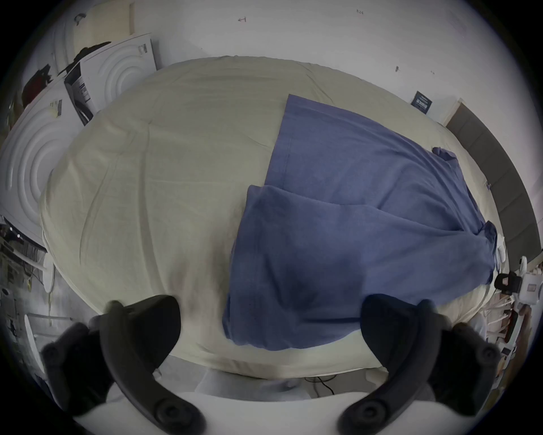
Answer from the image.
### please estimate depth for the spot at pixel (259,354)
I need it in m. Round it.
0.11 meters

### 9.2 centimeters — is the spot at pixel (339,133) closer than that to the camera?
no

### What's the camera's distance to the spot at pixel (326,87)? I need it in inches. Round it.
13 inches

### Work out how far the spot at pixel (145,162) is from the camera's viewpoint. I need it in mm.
174 millimeters

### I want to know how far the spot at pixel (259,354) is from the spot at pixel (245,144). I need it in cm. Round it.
24 centimeters

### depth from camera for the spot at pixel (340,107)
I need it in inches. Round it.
11 inches

